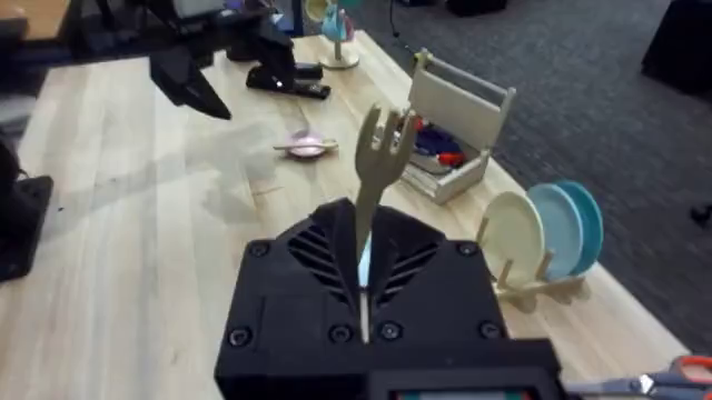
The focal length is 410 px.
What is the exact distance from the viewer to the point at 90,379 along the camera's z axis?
41.8 centimetres

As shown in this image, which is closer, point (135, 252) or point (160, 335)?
point (160, 335)

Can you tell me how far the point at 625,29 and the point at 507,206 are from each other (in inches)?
150.78

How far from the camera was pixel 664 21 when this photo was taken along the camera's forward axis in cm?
259.4

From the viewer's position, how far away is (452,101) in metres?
0.658

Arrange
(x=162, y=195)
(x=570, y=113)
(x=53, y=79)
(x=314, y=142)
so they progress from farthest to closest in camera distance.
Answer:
(x=570, y=113)
(x=53, y=79)
(x=314, y=142)
(x=162, y=195)

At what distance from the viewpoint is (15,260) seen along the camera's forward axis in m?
0.515

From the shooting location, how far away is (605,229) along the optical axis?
1.733 metres

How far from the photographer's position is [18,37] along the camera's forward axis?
3.846 feet

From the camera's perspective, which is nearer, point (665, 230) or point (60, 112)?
point (60, 112)

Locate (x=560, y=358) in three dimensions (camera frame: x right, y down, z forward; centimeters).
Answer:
(21.5, 17.8, 44.0)

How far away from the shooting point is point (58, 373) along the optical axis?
0.423 m

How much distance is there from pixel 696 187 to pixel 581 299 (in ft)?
6.506

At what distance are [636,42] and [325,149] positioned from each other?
3.550 m

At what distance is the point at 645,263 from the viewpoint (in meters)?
1.595

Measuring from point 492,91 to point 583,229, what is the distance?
251 mm

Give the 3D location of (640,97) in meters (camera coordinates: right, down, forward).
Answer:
(1.770, -0.620, 2.582)
